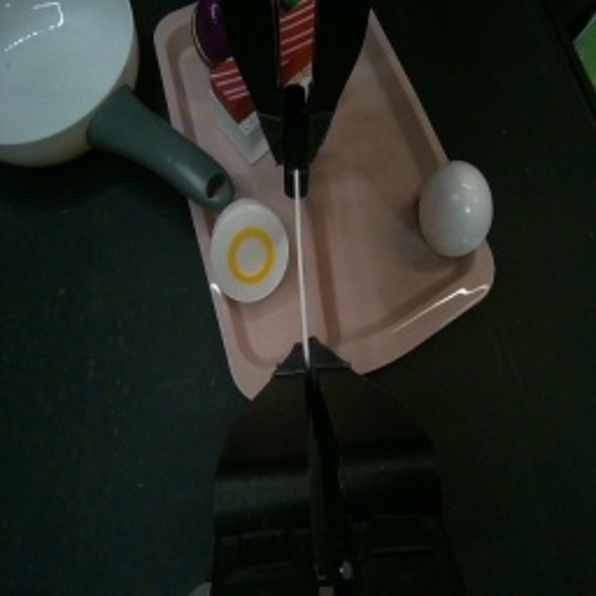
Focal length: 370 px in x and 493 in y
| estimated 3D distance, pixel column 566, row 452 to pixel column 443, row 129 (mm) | 147 |
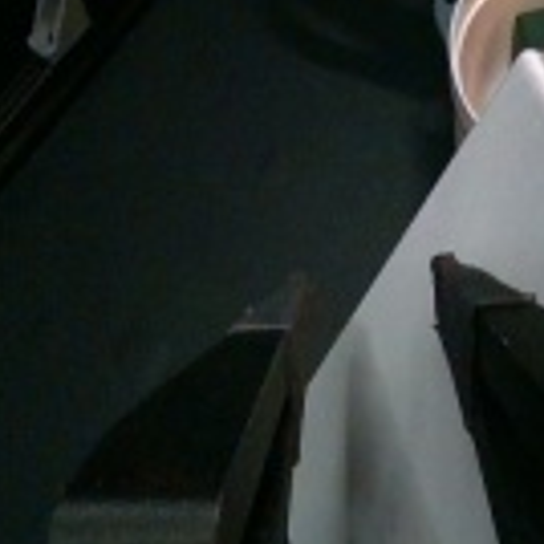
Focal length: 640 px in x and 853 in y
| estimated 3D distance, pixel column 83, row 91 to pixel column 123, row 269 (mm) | 97 |
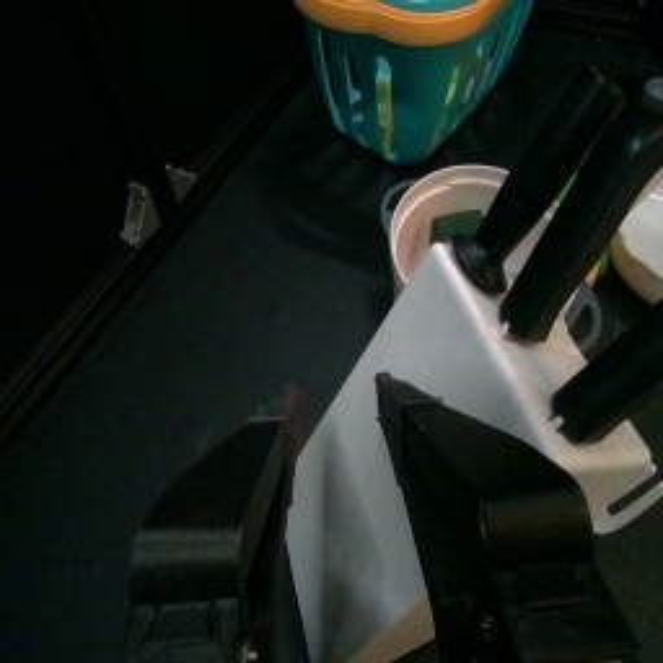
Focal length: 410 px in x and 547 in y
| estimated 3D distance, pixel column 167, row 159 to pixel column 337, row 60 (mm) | 161 |
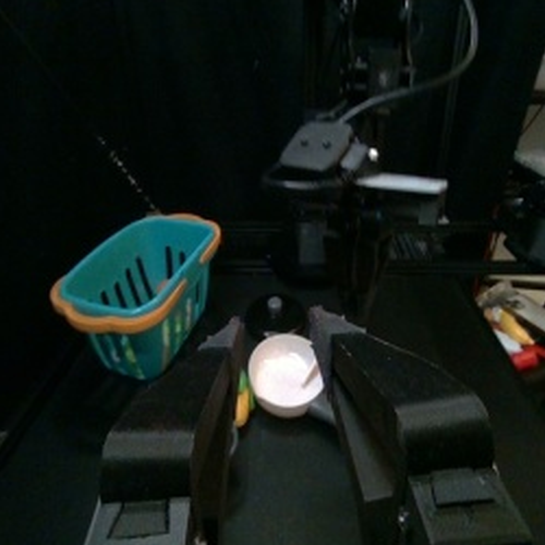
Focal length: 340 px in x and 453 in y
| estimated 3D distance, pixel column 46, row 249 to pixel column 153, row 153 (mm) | 332 |
